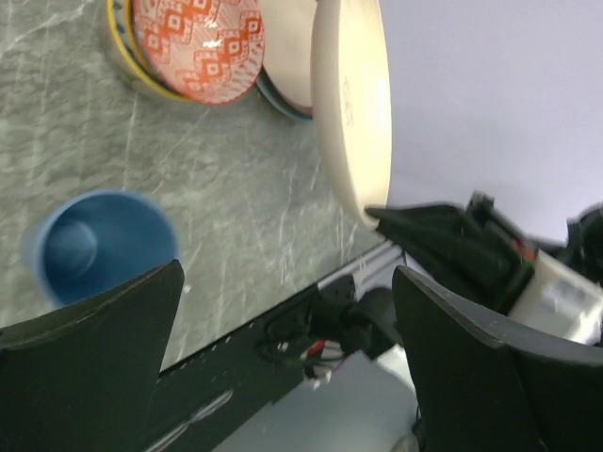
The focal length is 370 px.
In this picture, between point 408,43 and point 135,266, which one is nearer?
point 135,266

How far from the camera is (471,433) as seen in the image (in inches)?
3.13

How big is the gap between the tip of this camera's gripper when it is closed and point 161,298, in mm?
48

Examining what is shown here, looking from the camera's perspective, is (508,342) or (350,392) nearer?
(508,342)

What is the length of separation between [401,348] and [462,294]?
0.620 ft

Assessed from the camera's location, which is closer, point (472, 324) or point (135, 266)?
point (472, 324)

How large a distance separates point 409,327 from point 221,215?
1.146ft

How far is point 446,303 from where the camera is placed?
0.10 meters

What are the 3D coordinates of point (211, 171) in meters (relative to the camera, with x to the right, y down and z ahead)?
(-0.104, -0.066, 0.433)

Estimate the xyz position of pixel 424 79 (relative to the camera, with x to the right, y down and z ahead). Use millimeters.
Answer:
(217, -260, 639)

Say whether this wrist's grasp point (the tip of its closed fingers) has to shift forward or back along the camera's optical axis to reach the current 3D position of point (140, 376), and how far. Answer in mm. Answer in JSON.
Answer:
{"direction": "back", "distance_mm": 36}

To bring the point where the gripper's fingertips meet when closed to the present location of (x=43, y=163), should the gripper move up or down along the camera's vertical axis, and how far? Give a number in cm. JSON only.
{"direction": "up", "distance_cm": 7.3}

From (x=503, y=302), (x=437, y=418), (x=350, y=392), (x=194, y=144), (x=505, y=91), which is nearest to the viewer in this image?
(x=437, y=418)

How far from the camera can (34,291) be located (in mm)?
306

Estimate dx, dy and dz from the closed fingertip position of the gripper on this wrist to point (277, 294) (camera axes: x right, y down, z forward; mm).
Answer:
(-26, 74, 362)

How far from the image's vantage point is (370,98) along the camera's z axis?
0.35 metres

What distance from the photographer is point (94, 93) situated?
0.34m

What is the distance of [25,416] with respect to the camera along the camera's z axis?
68mm

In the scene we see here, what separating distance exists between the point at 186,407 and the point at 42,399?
0.38 metres

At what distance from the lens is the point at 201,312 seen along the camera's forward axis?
42.3 centimetres

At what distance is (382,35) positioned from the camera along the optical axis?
33.8cm

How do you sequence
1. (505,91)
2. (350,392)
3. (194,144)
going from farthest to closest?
(350,392) → (505,91) → (194,144)

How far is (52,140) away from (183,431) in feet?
1.06

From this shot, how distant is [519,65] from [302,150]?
0.35 m

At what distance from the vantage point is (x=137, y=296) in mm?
111

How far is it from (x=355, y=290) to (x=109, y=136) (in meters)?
0.44

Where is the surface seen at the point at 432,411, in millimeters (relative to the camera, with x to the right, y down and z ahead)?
(37, 51, 102)
